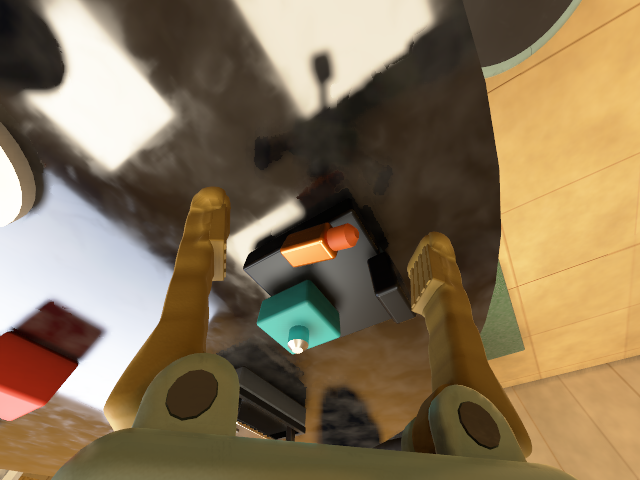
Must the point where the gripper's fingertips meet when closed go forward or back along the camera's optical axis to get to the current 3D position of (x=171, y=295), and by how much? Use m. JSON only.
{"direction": "back", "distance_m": 0.066}

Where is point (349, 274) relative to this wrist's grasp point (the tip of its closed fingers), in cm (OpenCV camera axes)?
(2.0, 3.2, 6.0)

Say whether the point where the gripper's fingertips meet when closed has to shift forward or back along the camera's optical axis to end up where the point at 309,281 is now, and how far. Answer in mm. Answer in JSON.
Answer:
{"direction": "forward", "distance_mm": 59}

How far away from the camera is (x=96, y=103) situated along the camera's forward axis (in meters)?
0.15

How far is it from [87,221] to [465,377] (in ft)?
0.87

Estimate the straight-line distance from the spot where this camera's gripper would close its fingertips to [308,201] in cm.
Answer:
5.7

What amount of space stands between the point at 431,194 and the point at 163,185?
0.20 meters

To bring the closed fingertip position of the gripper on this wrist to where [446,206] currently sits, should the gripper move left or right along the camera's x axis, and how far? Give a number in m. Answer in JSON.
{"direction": "right", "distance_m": 0.092}

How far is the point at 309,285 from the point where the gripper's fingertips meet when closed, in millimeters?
69

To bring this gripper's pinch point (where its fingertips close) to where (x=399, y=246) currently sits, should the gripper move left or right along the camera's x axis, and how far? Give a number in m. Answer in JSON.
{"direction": "right", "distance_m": 0.063}

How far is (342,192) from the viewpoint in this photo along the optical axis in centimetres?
18.1

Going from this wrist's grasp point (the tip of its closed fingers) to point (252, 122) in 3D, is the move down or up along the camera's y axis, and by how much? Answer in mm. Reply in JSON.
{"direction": "up", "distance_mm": 70}

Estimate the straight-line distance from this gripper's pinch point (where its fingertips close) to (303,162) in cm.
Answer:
6.1

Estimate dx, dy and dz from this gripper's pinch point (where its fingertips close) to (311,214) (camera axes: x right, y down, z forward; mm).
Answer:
(-10, -16, 56)

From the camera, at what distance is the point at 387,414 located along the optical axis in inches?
15.19

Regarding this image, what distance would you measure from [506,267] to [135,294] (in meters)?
1.49

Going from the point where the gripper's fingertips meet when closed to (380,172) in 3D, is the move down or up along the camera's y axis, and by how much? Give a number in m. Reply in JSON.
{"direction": "up", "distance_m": 0.043}

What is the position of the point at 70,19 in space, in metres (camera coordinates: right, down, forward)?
(-0.130, -0.115, 0.129)

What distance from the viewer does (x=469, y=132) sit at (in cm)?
15.8

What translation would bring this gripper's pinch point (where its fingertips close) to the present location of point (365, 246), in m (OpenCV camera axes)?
(0.030, 0.009, 0.045)
